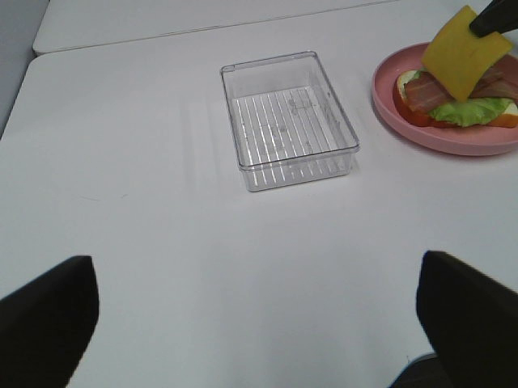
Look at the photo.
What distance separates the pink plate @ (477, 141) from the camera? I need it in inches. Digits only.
18.7
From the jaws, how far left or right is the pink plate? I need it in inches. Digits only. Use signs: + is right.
+10.4
